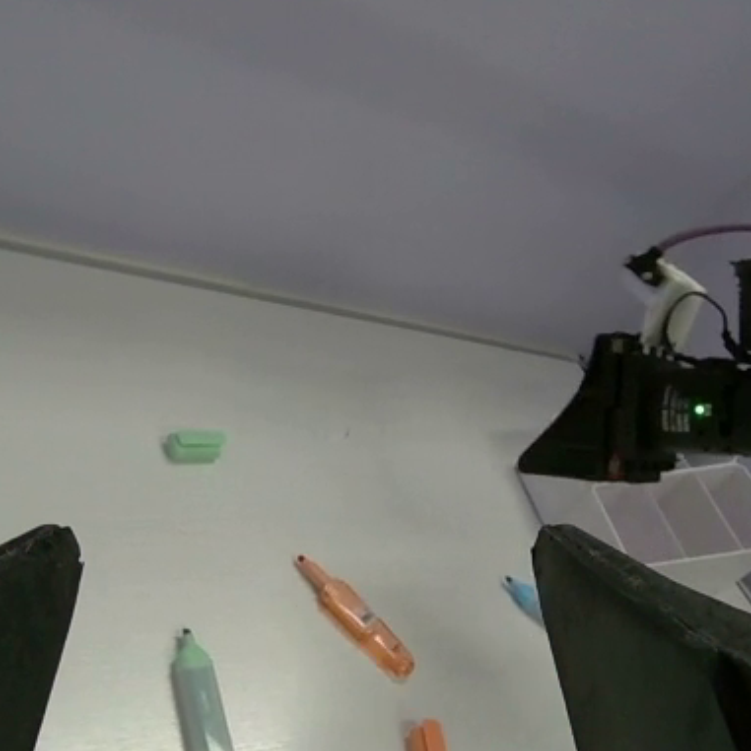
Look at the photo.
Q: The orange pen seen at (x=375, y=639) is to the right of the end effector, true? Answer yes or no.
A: Yes
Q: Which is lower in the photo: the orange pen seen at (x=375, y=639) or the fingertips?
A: The orange pen seen at (x=375, y=639)
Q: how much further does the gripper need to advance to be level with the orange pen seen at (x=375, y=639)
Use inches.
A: 6.4 inches
